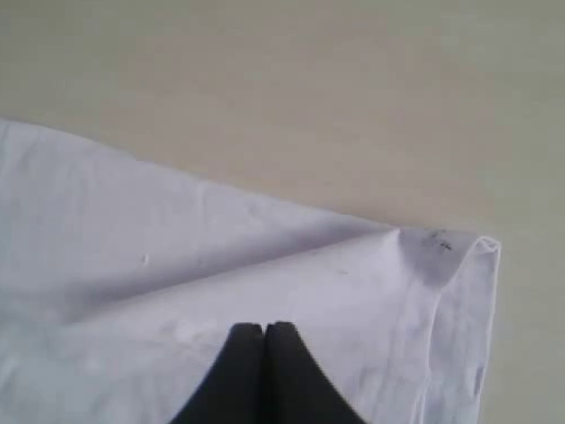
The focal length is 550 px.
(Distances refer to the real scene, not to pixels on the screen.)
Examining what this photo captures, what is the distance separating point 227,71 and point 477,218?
0.622 feet

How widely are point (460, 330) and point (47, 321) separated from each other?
0.24 metres

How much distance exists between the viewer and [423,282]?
13.05 inches

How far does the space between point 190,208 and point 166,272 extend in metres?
0.04

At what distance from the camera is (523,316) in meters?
0.33

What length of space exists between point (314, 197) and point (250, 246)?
0.170ft

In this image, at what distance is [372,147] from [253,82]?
0.302ft

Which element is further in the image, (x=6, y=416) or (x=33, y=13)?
(x=33, y=13)

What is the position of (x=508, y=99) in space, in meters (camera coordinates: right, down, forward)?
(0.147, -0.074, 0.369)

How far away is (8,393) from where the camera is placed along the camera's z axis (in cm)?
31.4

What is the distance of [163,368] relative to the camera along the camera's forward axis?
1.042ft

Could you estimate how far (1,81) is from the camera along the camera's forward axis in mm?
378

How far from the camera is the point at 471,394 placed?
31.3cm

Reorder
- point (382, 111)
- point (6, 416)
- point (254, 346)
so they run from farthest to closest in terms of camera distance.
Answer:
point (382, 111)
point (6, 416)
point (254, 346)

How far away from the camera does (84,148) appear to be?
36.1 cm

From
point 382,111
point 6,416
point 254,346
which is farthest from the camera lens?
point 382,111

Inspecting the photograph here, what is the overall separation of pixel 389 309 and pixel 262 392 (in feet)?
0.79

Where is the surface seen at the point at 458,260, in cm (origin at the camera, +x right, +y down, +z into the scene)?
(10.5, 2.9, 33.5)

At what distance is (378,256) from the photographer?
0.34m

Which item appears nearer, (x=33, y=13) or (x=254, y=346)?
(x=254, y=346)

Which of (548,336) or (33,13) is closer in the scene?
(548,336)

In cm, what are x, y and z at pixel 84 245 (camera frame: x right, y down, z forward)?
(-12.4, 2.1, 34.1)

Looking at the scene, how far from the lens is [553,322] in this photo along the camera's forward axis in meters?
0.33
